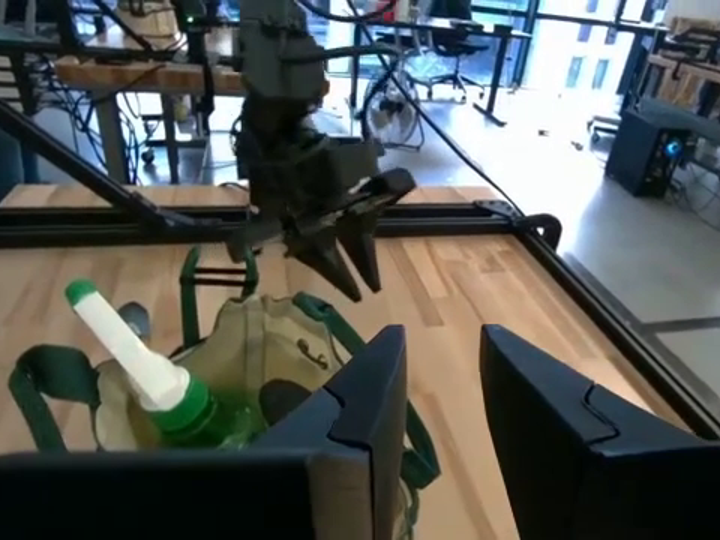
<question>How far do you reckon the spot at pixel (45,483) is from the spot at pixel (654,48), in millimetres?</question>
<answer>approx 3870 mm</answer>
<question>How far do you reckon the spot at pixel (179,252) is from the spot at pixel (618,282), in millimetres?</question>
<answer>approx 2153 mm</answer>
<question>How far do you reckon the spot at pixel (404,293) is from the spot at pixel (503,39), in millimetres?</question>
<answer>approx 4072 mm</answer>
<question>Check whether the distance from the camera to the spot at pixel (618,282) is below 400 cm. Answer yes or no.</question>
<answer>Yes</answer>
